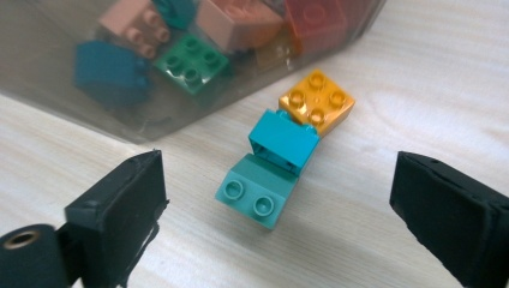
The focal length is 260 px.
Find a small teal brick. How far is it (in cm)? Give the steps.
Position in the image: (258, 184)
Edges: (228, 174), (285, 203)
Span in the image = √((285 - 228)² + (203 - 174)²) = 64 px
True span ≈ 3.2 cm
Distance from the camera = focal length × true span / span in the image = 260 × 3.2 / 64 = 13.0 cm
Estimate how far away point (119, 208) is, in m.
0.06
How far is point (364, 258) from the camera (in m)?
0.14
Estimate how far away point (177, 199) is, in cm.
16.0
